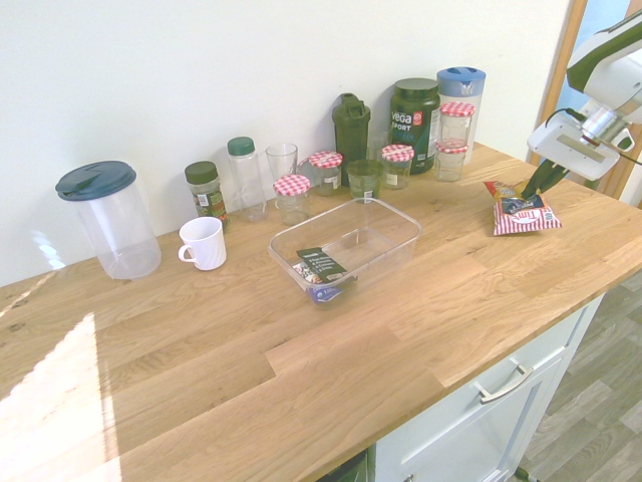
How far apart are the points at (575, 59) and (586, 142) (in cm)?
18.7
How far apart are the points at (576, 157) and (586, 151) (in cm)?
2.1
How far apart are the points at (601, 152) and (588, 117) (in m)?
0.10
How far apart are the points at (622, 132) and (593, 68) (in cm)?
18.4
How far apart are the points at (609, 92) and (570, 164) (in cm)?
18.6
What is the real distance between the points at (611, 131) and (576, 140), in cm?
5.6
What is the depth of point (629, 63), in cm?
61.6
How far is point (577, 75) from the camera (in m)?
0.65
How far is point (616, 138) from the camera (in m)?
0.75
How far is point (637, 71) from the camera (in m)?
0.61
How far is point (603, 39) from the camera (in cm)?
60.8
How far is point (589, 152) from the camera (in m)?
0.80
